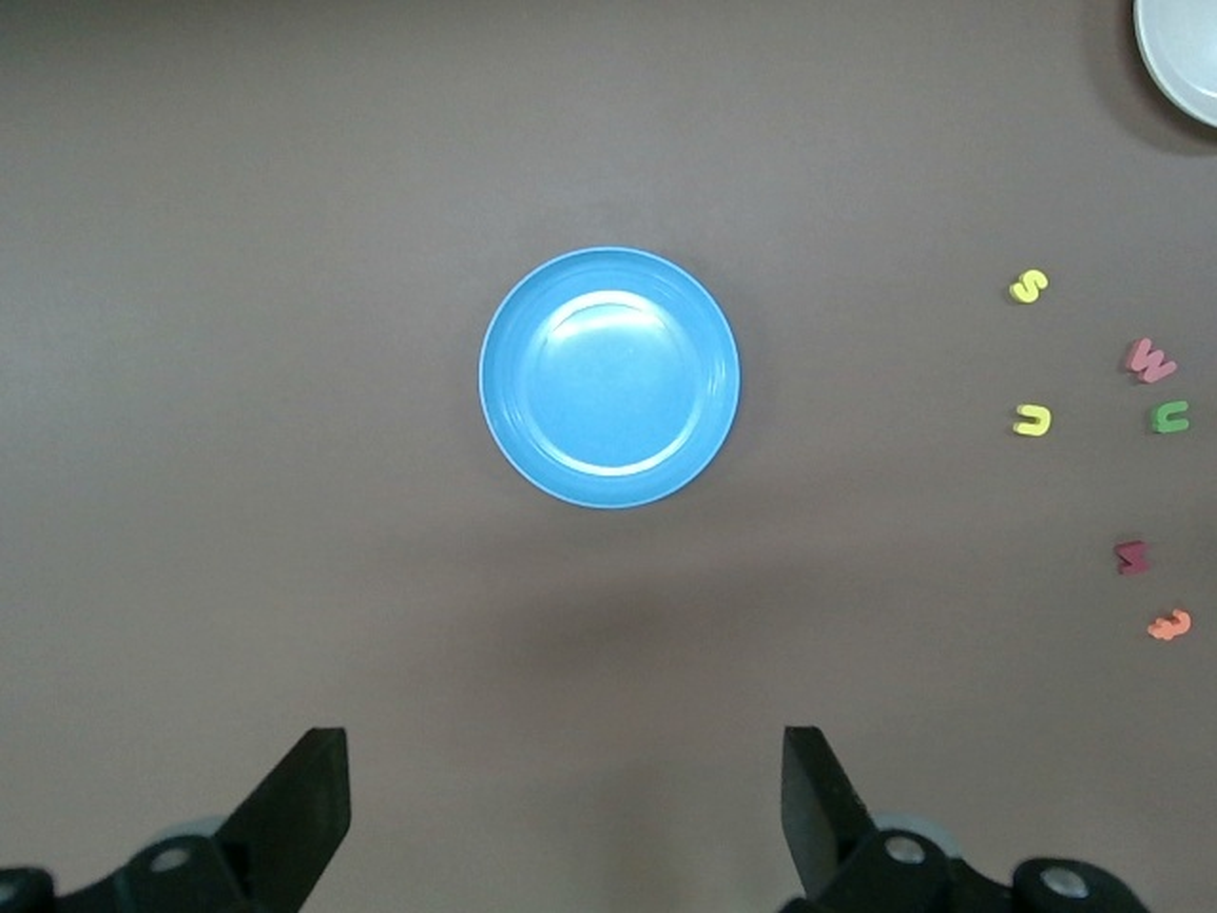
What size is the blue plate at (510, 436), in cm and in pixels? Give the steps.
True size ~ 19.7 cm
Edges: (610, 248), (610, 508)
Size in the image = 508 - 248 = 260 px
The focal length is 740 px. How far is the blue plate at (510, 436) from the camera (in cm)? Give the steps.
Distance from the camera = focal length * true size / size in the image = 740 * 19.7 / 260 = 56.1 cm
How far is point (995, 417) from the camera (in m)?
0.579
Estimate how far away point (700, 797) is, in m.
0.632
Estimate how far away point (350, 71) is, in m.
0.550
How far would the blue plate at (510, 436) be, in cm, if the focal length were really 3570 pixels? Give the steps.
Distance from the camera = focal length * true size / size in the image = 3570 * 19.7 / 260 = 270.5 cm
